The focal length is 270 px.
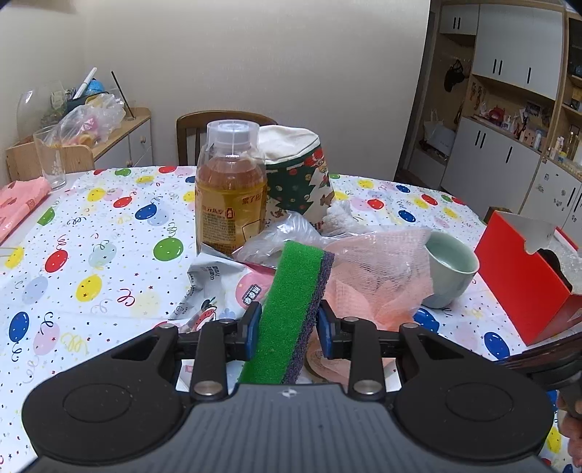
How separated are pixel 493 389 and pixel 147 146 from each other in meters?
1.251

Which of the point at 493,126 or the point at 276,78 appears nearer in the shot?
the point at 276,78

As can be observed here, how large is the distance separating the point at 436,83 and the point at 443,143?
75.7 cm

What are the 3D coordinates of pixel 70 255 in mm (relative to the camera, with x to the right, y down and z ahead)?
(-321, 17, 307)

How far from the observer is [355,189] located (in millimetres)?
592

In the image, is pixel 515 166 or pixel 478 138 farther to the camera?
pixel 478 138

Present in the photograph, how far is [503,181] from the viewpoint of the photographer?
168.5cm

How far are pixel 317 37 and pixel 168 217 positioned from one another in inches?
41.85

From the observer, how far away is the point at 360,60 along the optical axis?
1.034 meters

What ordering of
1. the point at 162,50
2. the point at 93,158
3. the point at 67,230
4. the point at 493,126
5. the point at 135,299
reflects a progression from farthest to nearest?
the point at 493,126
the point at 162,50
the point at 93,158
the point at 67,230
the point at 135,299

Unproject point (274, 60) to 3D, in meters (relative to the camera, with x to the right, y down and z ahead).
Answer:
(-0.062, -0.789, 0.986)

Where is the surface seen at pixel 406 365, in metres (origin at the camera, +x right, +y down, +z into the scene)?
(0.039, 0.041, 0.079)

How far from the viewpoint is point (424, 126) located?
8.812ft

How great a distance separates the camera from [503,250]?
13.39 inches

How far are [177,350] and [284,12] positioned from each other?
1.275 meters

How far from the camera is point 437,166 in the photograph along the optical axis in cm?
253.5

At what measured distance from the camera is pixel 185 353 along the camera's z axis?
92mm

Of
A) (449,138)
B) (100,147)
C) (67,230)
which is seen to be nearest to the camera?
(67,230)

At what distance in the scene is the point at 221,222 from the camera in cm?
22.6

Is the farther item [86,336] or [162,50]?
[162,50]

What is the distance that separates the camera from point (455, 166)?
2.241 metres

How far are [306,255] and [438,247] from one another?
28.6 centimetres

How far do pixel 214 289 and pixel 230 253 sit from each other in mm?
36
